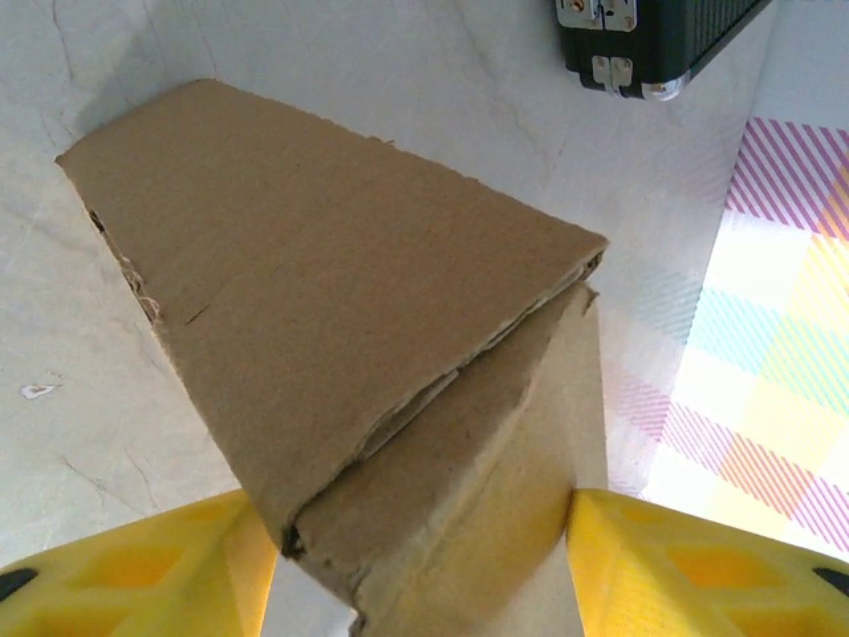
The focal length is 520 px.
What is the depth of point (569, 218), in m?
0.34
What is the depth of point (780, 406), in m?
0.55
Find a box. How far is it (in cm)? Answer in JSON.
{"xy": [376, 325], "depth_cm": 8.3}
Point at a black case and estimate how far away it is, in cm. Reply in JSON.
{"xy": [629, 47], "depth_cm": 23.1}
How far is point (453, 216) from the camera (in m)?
0.10
